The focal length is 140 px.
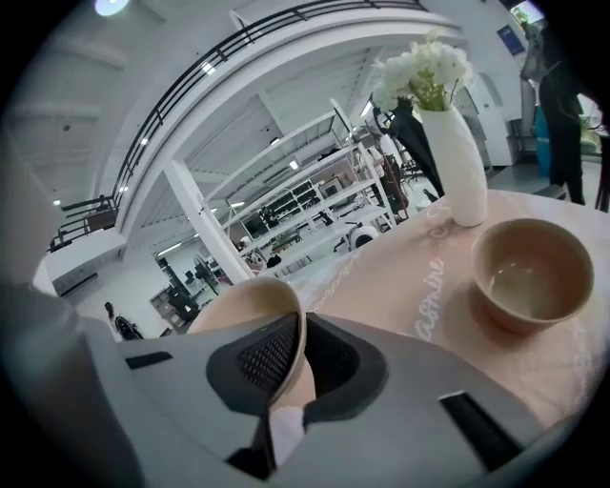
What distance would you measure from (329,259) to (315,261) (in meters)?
0.279

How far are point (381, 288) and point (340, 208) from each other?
7.250ft

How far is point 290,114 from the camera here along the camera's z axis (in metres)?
2.331

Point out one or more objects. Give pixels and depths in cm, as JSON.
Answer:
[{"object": "held bowl", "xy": [242, 307], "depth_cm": 13.0}]

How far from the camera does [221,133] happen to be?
1888mm

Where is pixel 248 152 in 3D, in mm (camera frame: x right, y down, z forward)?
(-1315, -2134, 3002)

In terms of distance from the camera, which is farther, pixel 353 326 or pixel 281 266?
pixel 281 266

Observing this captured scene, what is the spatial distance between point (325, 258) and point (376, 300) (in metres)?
2.464

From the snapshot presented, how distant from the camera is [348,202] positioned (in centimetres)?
216.9

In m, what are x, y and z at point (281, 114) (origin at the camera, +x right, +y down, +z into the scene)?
(-0.412, -2.427, 2.201)

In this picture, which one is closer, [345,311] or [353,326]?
[353,326]

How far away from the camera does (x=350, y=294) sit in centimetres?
21.3

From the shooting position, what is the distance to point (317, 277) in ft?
1.030

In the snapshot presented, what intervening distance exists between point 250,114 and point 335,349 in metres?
2.937

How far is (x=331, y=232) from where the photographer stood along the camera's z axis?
6.020 feet

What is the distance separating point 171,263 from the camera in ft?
12.497

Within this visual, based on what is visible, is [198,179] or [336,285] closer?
[336,285]

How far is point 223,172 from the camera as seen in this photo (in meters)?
3.166
